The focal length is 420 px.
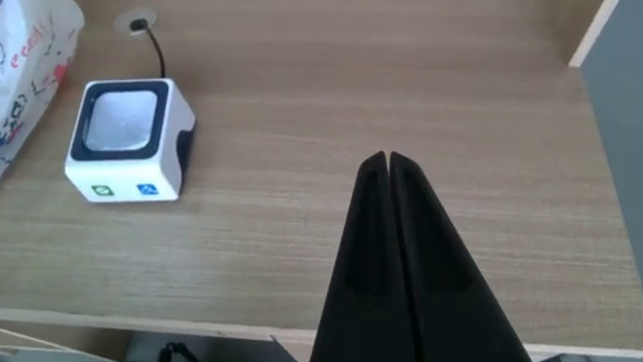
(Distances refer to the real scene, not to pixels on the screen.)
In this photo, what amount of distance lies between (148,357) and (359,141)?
2.949ft

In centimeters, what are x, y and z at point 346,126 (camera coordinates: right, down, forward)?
(2.9, -6.3, 48.3)

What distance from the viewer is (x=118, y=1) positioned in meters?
0.64

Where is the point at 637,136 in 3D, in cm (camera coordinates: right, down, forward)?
(107.3, -15.2, 135.4)

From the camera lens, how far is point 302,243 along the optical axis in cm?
41.2

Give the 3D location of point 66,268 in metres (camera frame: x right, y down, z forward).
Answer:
(-0.243, 0.084, 0.417)

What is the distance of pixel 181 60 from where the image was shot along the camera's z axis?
0.56 m

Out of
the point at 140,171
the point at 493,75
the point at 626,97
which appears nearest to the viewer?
the point at 140,171

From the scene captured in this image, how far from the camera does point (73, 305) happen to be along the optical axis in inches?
15.65

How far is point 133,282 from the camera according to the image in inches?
15.94

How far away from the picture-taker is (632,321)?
13.86 inches

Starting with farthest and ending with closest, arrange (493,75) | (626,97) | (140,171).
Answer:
1. (626,97)
2. (493,75)
3. (140,171)

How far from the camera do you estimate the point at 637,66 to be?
1.52m

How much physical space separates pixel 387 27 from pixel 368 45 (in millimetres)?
45

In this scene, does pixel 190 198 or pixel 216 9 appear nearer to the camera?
pixel 190 198

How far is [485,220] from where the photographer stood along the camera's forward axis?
41.2cm

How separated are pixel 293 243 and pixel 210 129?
0.18 metres

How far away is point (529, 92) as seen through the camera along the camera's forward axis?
0.49 m

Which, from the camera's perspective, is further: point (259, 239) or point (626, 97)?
point (626, 97)

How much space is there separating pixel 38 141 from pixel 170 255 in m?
0.23

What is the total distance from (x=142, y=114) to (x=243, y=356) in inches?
31.01

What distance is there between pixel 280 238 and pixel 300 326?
0.09m

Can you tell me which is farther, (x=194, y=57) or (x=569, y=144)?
(x=194, y=57)
